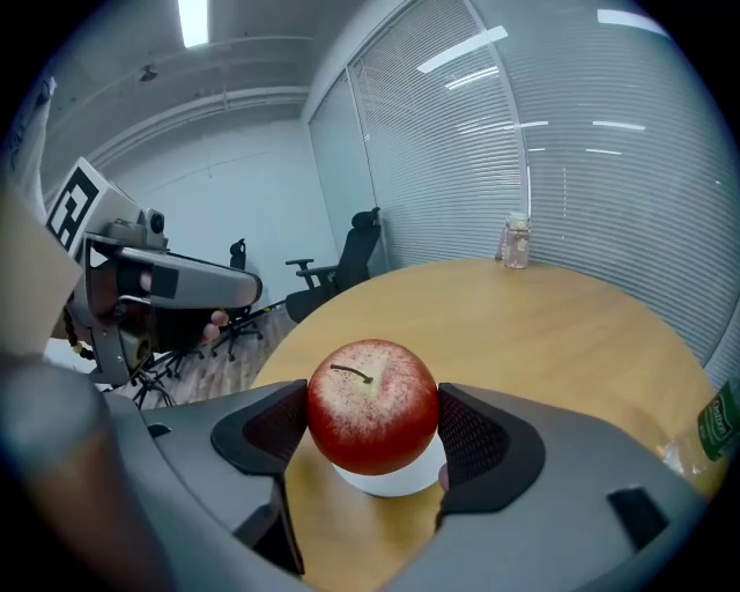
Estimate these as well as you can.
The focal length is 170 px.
Which is nearer in depth, the red apple at [374, 405] or the surface at [338, 139]? Format: JSON
=> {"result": "red apple at [374, 405]"}
Order the surface at [531, 246] and the surface at [256, 318] by distance to the camera: which is closest? Format: JSON
=> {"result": "surface at [531, 246]"}
Is the distance from the camera to the surface at [369, 412] greater than the distance to the surface at [497, 302]? Format: JSON
=> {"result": false}
Can you estimate how far the surface at [338, 139] is from the red apple at [374, 405] (cm)? Format: JSON
=> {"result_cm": 194.0}
How far does the surface at [369, 251] lie from the point of view of this shot (cm)? Format: JSON
=> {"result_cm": 113.6}
Report the depth value at the surface at [279, 220]. (in cm) Format: JSON
=> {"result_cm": 185.6}
